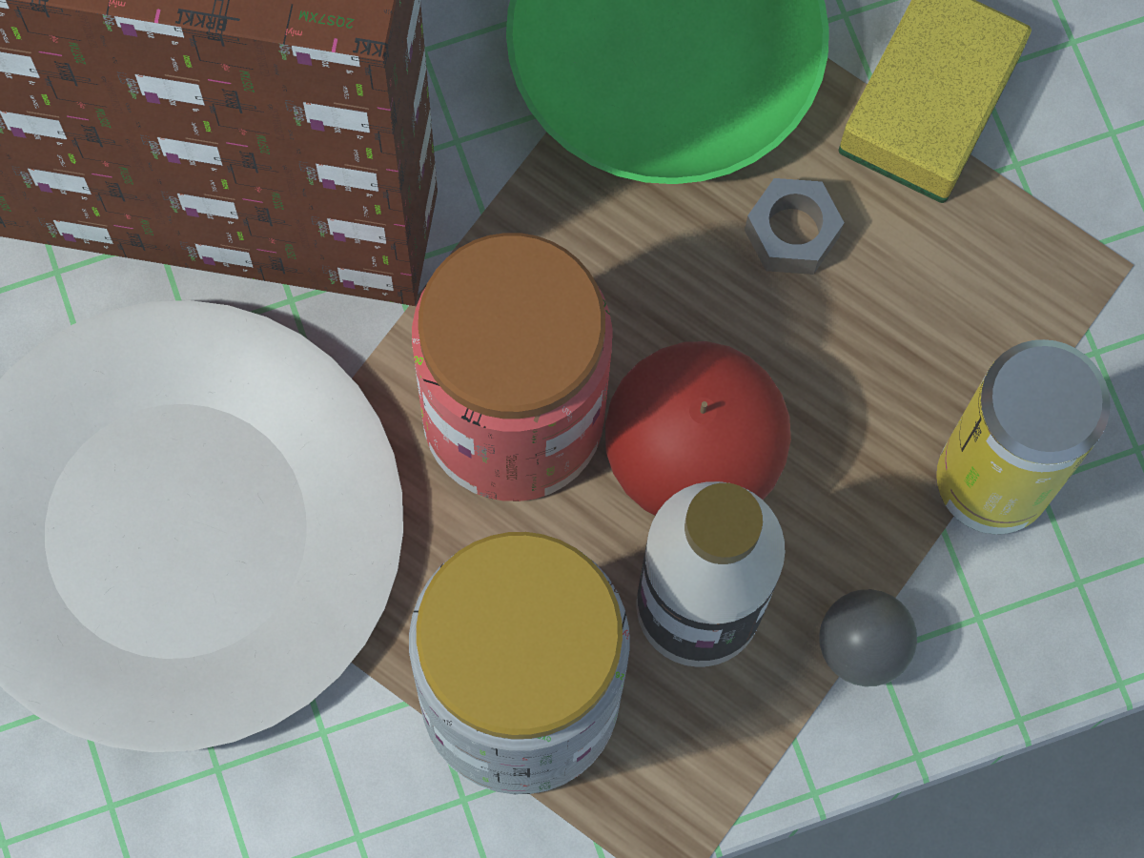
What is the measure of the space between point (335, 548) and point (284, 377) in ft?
0.27

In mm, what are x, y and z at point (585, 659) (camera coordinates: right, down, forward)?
(5, 90, 1063)

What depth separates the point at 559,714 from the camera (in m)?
1.06

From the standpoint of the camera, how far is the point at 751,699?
121.4 centimetres

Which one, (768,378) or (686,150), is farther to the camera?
(686,150)

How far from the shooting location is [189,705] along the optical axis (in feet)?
3.92

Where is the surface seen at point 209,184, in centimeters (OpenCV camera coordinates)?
(-15.2, -10.3, 114.5)

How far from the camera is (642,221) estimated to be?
1273mm

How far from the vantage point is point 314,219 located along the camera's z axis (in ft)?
3.82

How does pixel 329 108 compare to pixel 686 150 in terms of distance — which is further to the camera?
pixel 686 150

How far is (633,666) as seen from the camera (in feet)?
3.99

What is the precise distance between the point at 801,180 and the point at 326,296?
22.5cm

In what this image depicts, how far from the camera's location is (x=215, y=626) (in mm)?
1215

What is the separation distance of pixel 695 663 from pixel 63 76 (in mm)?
381

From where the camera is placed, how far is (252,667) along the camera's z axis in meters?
1.20

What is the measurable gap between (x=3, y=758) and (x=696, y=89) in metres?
0.44
